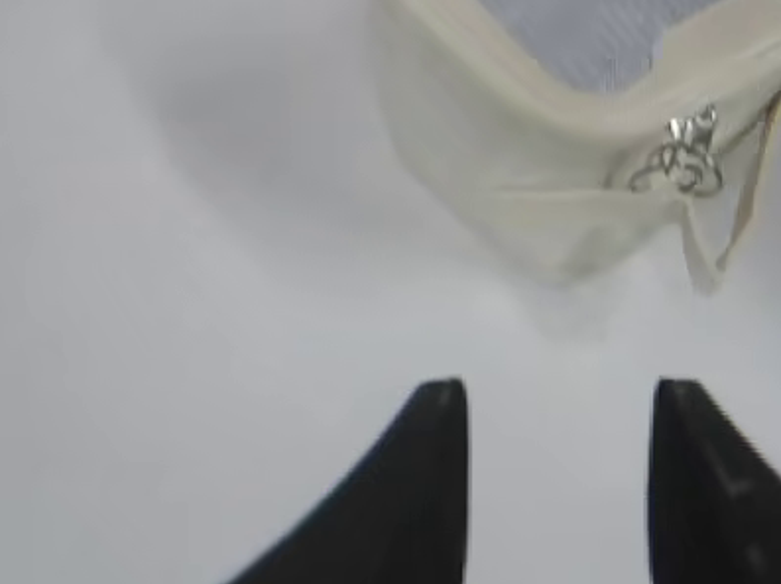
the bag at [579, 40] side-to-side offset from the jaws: right: 1.1 cm
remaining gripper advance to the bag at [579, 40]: 24.6 cm
